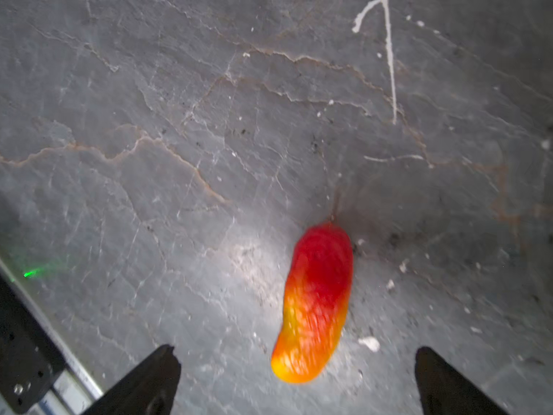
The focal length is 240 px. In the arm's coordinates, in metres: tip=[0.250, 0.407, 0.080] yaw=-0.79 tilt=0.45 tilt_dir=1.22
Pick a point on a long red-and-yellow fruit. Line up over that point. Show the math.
Long red-and-yellow fruit: pixel (319, 280)
Spot straight below the gripper: (315, 322)
Error right in the picture ≈ 0.001 m
Error up in the picture ≈ 0.020 m
Picture right, in the arm's axes = (cos(yaw), sin(yaw)) = (cos(-0.79), sin(-0.79)) = (0.704, -0.710)
Picture up, in the arm's axes = (-sin(yaw), cos(yaw)) = (0.710, 0.704)
Move = error right · picture right + error up · picture up = 0.001 · (0.704, -0.710) + 0.020 · (0.710, 0.704) = (0.015, 0.013) m
Goal = tip + move = (0.250, 0.407) + (0.015, 0.013) = (0.265, 0.420) m
Distance to move = √(0.015² + 0.013²) = 0.01985 m
Lined up before the move (within 0.02 m)? 0.01985 < 0.02, so yes
